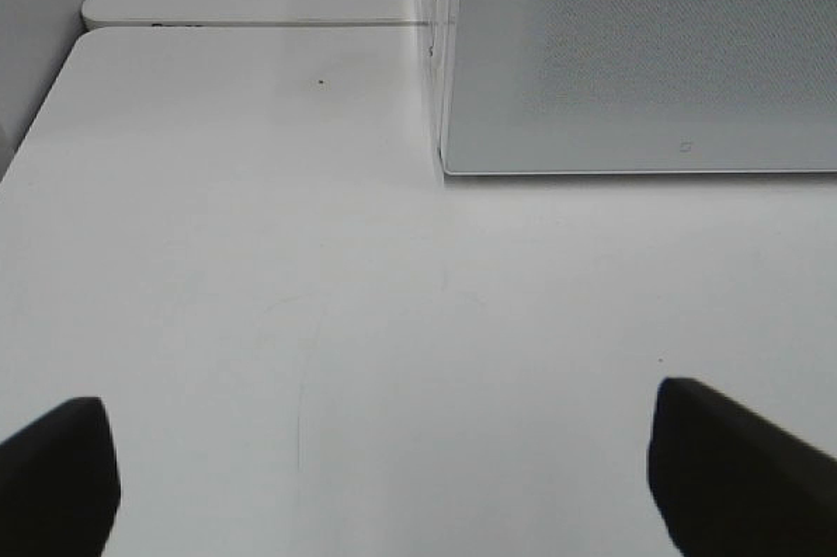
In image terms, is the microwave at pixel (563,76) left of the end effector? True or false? False.
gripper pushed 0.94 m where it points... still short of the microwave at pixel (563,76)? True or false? False.
